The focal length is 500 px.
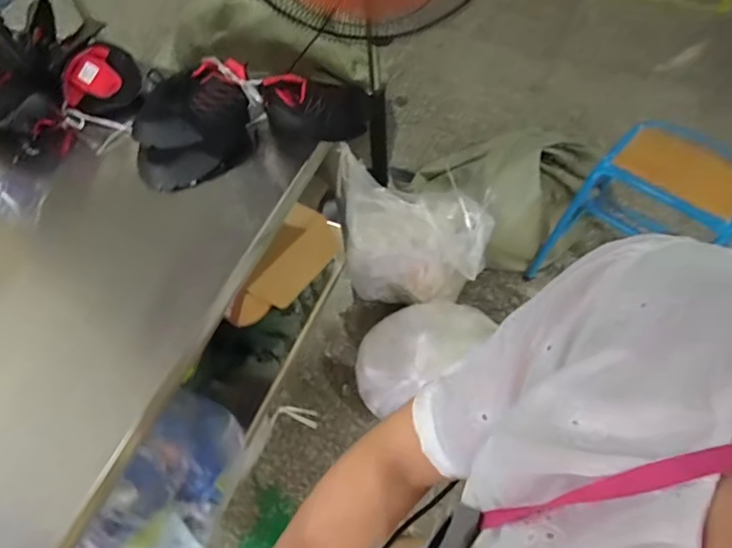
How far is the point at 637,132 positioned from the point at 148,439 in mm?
1218

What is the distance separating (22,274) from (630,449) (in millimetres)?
1392

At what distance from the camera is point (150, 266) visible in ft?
4.556

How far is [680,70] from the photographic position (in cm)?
209.0

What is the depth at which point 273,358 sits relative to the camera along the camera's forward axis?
109.0 centimetres

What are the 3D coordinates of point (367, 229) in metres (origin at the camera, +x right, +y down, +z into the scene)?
(0.004, -0.109, 1.229)

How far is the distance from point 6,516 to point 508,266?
1.515 m

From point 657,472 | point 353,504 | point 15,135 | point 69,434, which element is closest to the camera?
point 657,472

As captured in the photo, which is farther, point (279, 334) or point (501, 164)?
point (501, 164)

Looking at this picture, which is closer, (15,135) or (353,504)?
(353,504)

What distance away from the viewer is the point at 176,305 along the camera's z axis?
147.6 centimetres

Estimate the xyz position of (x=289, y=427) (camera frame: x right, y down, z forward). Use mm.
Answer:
(-216, 433, 1419)

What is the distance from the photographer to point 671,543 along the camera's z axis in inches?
7.56

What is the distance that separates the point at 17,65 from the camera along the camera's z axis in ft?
3.207

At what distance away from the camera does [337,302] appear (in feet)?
5.273

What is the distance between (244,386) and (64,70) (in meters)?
0.758

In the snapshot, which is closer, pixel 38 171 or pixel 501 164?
pixel 38 171

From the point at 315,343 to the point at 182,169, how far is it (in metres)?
0.779

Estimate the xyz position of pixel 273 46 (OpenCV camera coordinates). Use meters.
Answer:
(-0.280, -0.685, 1.521)

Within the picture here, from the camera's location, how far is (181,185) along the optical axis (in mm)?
905

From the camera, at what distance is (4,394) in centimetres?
128.6

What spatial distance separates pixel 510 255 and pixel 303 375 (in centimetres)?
71.7

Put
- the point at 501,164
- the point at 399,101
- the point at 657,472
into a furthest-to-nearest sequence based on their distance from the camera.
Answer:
the point at 399,101
the point at 501,164
the point at 657,472
